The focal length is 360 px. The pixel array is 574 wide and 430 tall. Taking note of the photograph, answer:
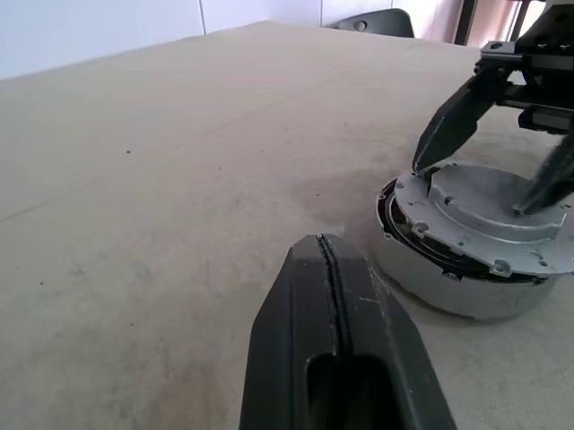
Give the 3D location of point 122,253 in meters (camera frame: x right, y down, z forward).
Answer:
(-0.096, 0.021, 0.207)

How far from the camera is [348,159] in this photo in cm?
28.7

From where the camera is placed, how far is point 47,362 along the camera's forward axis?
15.4 centimetres

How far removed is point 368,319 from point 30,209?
26.8 centimetres

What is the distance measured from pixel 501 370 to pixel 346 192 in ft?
0.465

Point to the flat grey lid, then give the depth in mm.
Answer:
[484, 210], 158 mm

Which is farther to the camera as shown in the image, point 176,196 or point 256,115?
point 256,115

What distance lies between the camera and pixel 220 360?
0.154 m

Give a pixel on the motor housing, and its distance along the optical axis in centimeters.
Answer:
(453, 282), 15.4 centimeters

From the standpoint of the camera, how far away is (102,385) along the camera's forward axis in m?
0.146

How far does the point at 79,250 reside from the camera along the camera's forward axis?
210mm

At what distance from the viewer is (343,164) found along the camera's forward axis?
28.1 cm

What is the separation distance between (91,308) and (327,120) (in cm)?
26.4

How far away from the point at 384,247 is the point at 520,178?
0.080m

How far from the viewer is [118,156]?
30.1 centimetres

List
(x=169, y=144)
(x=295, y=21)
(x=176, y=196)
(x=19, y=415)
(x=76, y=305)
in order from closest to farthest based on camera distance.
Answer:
(x=19, y=415)
(x=76, y=305)
(x=176, y=196)
(x=169, y=144)
(x=295, y=21)

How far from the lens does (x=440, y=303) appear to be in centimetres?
16.5

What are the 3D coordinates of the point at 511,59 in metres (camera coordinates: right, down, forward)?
(0.120, -0.085, 0.181)

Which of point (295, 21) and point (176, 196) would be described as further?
point (295, 21)
